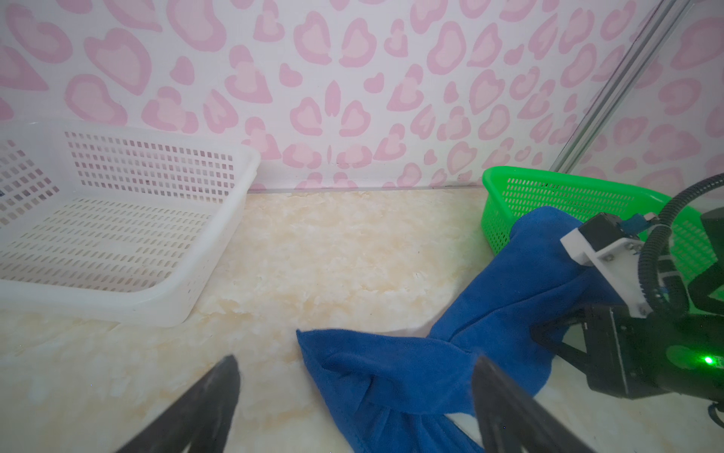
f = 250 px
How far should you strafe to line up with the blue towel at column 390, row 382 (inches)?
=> Probably 1.6 inches right.
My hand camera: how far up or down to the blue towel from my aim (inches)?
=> Around 6.2 inches down, I think.
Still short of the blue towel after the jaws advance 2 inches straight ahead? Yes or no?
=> yes
